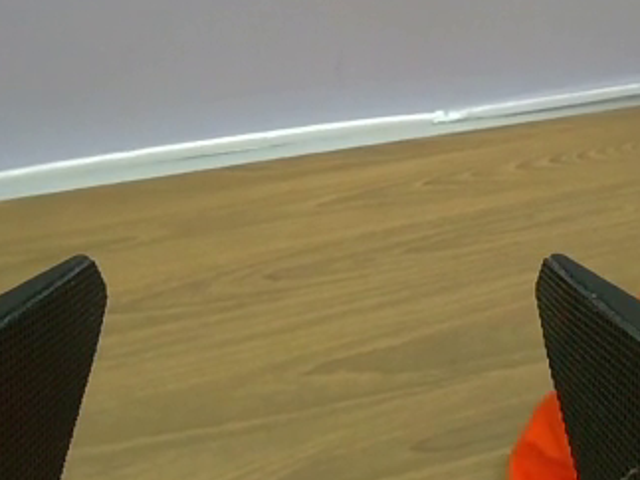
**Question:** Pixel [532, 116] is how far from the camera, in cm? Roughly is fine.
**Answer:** 76

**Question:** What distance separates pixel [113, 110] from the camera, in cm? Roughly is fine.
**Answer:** 67

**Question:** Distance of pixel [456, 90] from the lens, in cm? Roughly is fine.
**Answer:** 76

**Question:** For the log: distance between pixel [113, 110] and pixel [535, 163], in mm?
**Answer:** 381

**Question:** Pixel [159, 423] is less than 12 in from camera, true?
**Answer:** No.

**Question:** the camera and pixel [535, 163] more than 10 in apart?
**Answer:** Yes.

